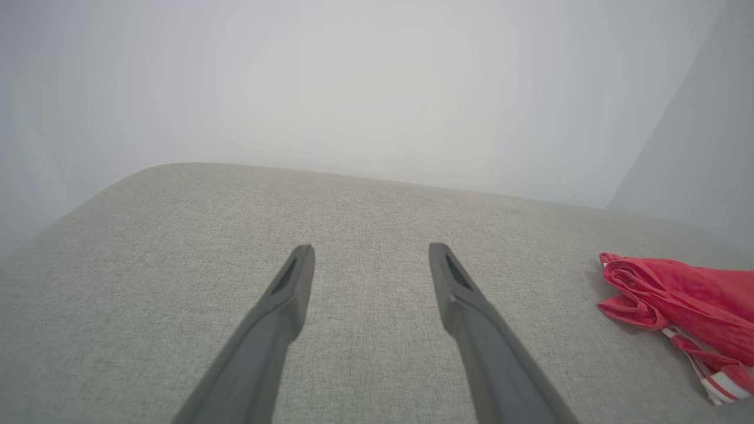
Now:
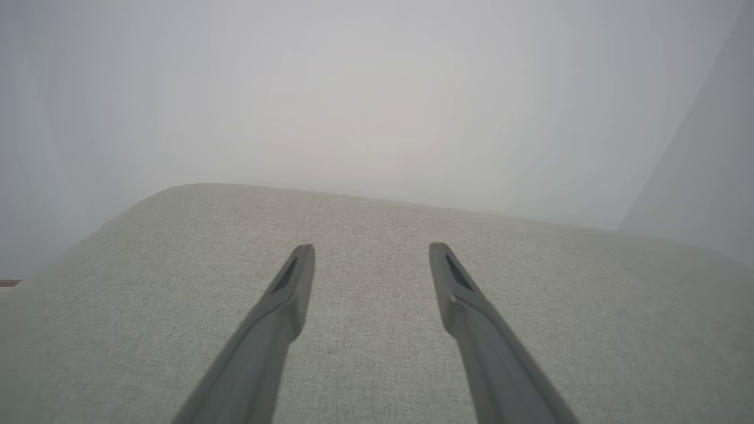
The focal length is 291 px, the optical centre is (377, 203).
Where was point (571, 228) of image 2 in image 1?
[557, 205]
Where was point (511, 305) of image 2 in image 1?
[492, 277]
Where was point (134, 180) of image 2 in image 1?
[115, 162]
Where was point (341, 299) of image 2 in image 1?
[321, 272]
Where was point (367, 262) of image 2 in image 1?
[349, 237]
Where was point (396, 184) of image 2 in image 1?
[384, 163]
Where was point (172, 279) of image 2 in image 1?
[147, 255]
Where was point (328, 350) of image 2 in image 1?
[306, 321]
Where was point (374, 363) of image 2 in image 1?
[352, 333]
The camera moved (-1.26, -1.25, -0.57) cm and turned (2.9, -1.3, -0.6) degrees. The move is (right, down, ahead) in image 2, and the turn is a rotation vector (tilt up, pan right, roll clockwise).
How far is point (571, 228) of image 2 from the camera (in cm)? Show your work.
Same point in image 1: (557, 205)
Lens distortion: small
Without the rotation = (557, 205) rotated by (-2.9, 1.3, 0.6) degrees = (566, 222)
Disparity in y = 222 - 228 = -6 px, too small to triangulate
Estimated depth ≈ 48.4 cm
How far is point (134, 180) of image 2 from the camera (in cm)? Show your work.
Same point in image 1: (115, 162)
Lens distortion: too large to triangulate
Estimated depth ≈ 66.6 cm
